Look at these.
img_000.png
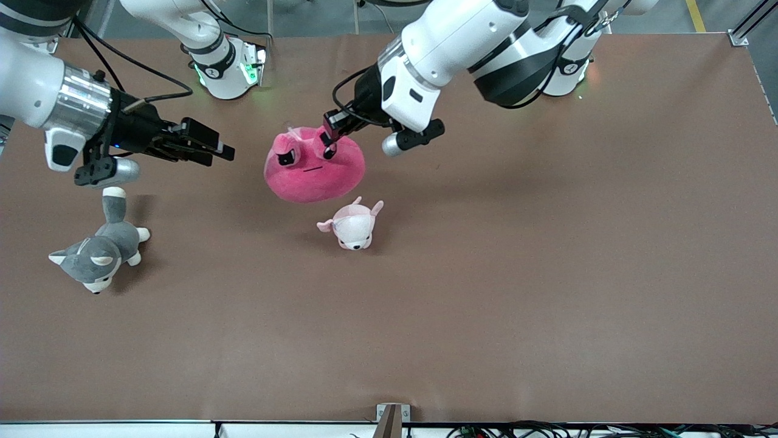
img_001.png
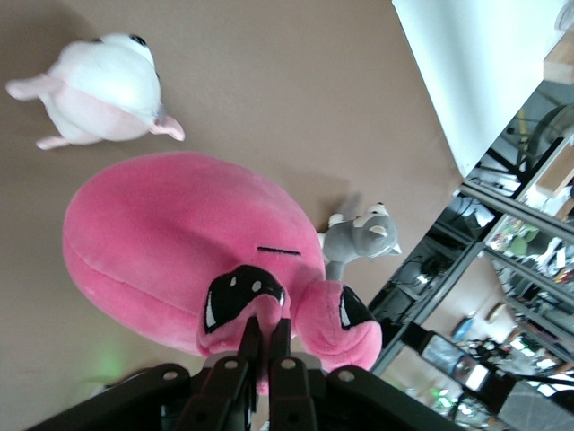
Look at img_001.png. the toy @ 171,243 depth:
192mm
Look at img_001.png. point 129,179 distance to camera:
212mm
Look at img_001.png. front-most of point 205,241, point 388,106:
Point 205,241
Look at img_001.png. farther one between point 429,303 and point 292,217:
Point 429,303
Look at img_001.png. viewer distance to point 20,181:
459mm
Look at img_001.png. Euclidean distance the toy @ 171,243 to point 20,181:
402mm
